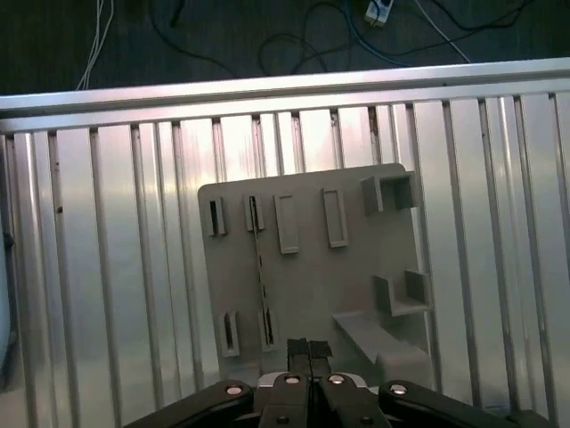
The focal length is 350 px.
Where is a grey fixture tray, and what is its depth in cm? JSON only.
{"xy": [345, 284], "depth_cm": 34.5}
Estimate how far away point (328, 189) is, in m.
0.336
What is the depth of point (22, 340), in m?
0.332
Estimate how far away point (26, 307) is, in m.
0.334
